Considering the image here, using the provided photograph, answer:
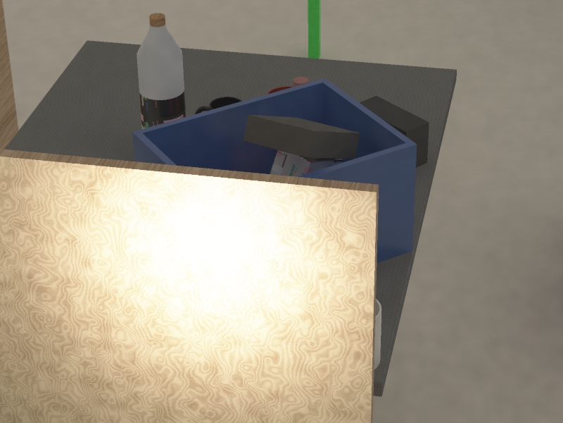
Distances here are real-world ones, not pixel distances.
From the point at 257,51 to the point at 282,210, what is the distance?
9.873ft

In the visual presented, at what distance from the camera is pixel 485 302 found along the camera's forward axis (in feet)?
11.847

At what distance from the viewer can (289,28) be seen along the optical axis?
502.6cm

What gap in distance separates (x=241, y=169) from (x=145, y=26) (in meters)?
2.482

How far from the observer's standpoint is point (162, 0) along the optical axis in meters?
5.251

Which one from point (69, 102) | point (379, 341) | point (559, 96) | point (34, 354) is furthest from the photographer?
point (559, 96)

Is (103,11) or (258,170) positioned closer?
(258,170)

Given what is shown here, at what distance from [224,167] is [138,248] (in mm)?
681

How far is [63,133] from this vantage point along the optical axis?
2987 mm

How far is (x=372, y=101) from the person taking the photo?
2.892 m

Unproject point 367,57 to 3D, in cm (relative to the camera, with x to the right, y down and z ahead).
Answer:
(29.0, -51.7, 482.0)

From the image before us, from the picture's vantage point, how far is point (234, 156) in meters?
2.654

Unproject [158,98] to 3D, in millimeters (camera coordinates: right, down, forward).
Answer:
(-237, -218, 2771)

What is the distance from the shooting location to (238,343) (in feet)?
6.702

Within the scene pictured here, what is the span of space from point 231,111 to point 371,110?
0.372 m

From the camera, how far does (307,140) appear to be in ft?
7.915

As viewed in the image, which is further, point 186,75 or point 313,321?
point 186,75

